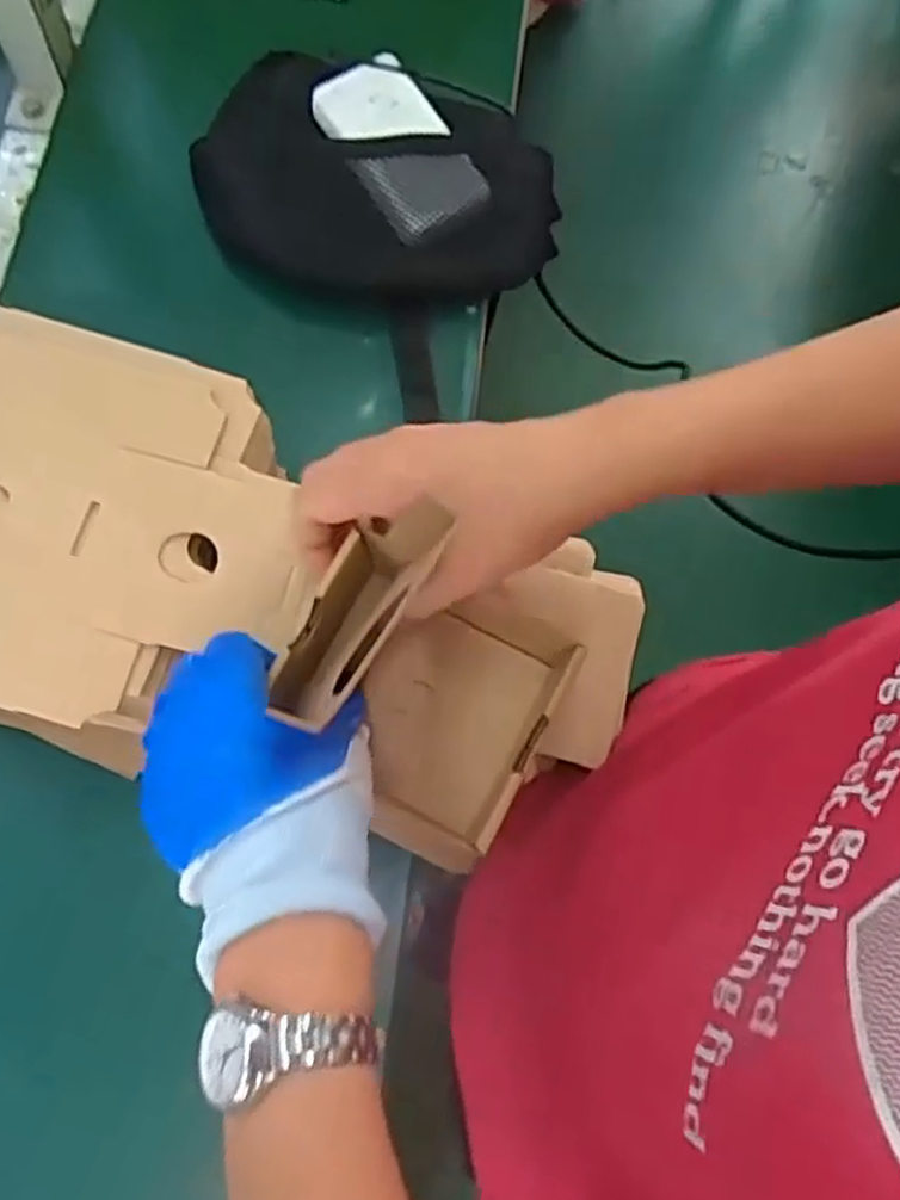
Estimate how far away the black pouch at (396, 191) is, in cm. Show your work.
Endpoints: (189, 161), (559, 206)
Physical size ≈ 27.5 cm
Size in pixels = √((559 - 189)² + (206 - 161)²) = 373 px
Focal length ≈ 870 px
Depth = focal length × physical size / size in pixels = 870 × 27.5 / 373 = 64.1 cm
